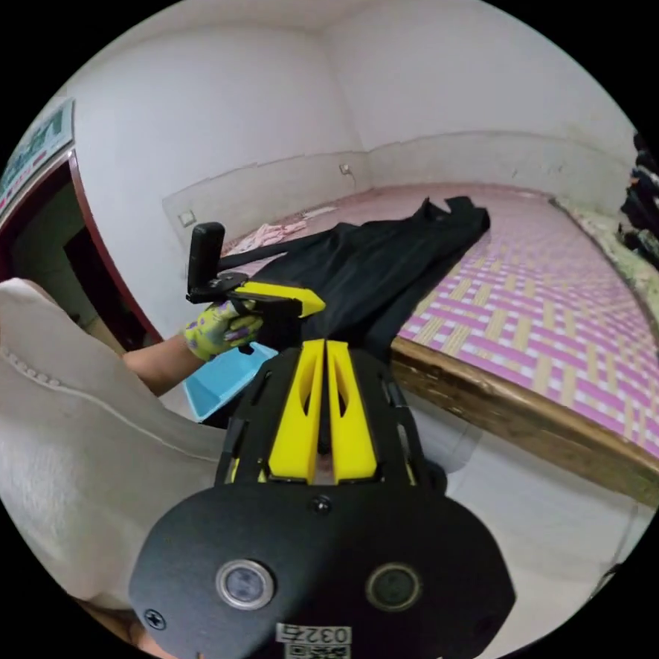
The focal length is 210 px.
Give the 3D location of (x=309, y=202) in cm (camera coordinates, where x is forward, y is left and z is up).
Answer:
(176.8, 17.6, 117.7)

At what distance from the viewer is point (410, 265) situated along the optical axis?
11.41 inches

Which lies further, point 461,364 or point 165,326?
point 165,326

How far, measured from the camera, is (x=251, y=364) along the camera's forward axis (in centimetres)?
156.7

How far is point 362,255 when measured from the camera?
370 mm

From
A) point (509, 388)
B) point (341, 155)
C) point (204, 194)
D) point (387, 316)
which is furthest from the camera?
point (341, 155)

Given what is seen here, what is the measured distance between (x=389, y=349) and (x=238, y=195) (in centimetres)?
173.2

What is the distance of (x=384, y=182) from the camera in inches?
79.20

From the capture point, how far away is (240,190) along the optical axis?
1.359 m

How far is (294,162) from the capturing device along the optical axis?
1.529 meters

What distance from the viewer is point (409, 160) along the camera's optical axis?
164.5 cm

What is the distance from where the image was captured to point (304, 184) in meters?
1.667

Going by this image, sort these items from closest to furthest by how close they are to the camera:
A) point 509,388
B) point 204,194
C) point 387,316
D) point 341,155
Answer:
point 509,388, point 387,316, point 204,194, point 341,155

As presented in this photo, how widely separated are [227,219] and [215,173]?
0.383 meters

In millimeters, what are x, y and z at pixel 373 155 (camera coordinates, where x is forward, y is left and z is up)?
(1862, -483, 1927)

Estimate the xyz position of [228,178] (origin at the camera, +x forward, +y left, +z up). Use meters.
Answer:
(1.267, 0.751, 1.154)

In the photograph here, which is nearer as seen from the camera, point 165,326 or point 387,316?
point 387,316

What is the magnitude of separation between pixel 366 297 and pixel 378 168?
248.1cm

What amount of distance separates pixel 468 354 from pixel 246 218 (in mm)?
1766

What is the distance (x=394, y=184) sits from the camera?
1948 millimetres

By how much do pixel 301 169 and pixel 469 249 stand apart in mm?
1848

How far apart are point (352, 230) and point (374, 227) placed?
67 mm
